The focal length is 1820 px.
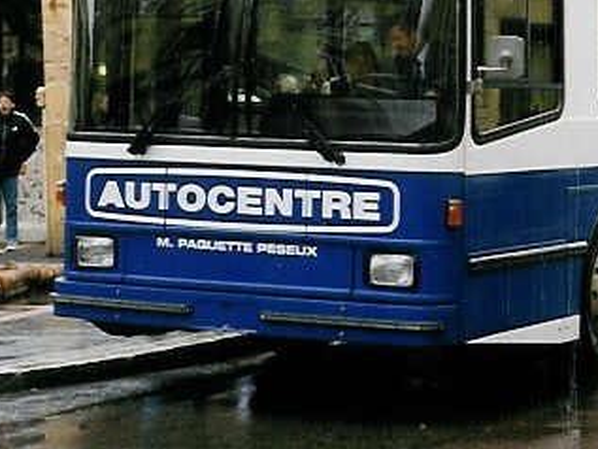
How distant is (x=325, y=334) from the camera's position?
374 inches

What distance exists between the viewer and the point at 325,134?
9498mm

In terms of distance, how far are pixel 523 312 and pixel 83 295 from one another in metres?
2.44

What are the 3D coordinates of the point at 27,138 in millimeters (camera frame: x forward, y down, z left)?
(19907, -928, 2897)

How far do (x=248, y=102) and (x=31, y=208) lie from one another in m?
12.3

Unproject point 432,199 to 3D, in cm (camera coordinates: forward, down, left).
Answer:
(927, -13, -68)

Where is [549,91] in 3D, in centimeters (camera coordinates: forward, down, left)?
(1007, -74, -139)

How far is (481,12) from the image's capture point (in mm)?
9393

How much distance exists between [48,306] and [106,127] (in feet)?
15.2

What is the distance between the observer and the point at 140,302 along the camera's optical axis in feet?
33.0

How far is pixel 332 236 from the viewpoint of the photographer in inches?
374

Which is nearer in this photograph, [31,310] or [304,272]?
[304,272]

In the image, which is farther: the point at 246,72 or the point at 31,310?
the point at 31,310

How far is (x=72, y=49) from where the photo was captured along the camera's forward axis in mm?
10254

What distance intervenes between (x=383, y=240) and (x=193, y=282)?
117 centimetres

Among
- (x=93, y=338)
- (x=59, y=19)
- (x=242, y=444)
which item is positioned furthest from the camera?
(x=59, y=19)

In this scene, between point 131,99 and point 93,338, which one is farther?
point 93,338

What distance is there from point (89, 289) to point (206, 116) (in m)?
1.22

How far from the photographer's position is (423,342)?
9.32 m

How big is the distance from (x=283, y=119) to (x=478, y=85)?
104 cm

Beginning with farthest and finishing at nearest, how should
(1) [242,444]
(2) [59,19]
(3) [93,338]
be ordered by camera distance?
(2) [59,19], (3) [93,338], (1) [242,444]

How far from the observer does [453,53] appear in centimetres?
927

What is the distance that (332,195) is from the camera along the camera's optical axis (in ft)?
31.0
